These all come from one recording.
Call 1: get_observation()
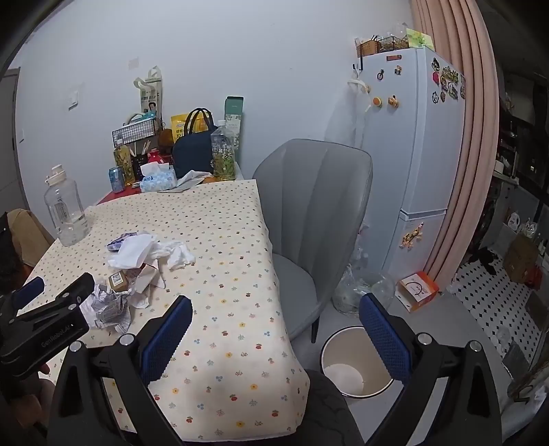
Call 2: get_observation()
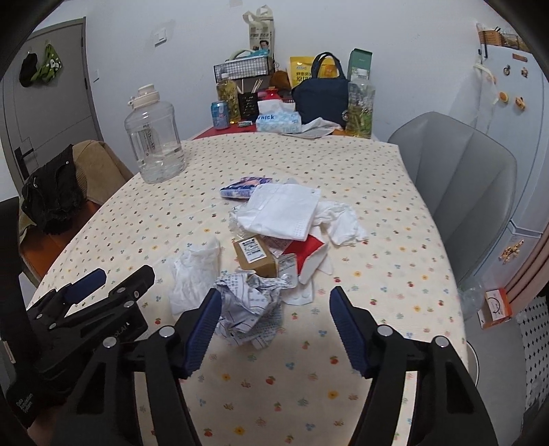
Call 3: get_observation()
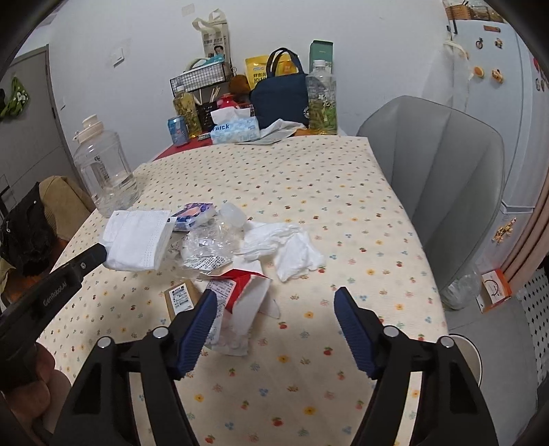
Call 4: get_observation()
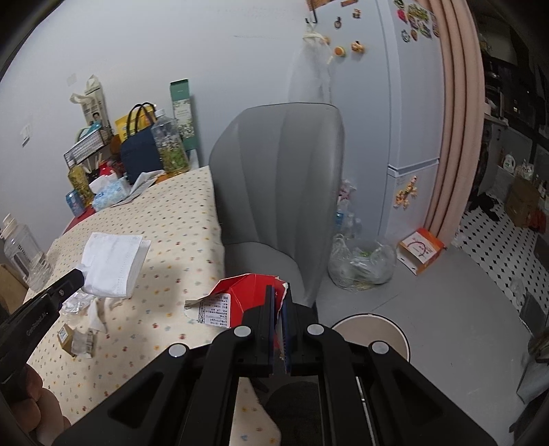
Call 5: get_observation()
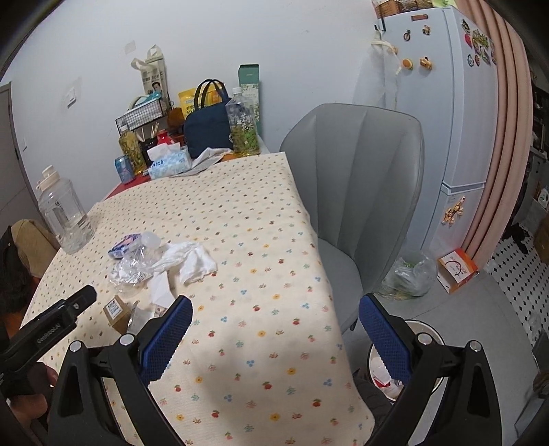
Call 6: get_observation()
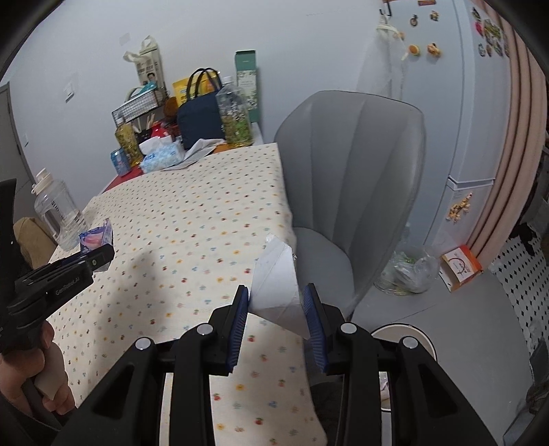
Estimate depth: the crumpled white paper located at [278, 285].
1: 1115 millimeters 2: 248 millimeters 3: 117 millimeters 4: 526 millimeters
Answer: 3
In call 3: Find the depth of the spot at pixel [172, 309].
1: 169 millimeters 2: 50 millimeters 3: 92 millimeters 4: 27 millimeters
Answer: 1
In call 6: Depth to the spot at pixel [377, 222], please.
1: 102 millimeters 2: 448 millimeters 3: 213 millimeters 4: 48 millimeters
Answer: 2
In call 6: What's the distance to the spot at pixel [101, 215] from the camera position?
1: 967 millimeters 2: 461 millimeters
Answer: 2
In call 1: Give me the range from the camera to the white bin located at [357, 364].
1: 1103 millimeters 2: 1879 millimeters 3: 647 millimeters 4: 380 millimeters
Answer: 3
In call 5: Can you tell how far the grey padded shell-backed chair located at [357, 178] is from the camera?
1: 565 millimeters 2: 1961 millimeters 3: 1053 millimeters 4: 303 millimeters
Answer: 1
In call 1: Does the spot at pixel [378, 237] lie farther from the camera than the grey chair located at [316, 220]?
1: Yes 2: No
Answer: 1
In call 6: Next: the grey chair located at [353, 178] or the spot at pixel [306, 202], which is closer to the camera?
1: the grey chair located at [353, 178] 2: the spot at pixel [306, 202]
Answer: 1
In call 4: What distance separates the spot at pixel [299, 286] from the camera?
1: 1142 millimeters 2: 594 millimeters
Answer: 2
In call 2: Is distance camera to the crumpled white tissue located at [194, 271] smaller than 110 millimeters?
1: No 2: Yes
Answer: 1
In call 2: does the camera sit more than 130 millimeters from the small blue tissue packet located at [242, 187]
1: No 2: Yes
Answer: 2
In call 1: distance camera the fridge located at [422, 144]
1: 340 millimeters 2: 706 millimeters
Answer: 2
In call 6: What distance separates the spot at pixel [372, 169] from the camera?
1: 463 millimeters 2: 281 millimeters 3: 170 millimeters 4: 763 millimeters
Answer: 1
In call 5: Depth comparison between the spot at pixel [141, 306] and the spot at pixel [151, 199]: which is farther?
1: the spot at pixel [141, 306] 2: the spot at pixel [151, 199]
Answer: 2
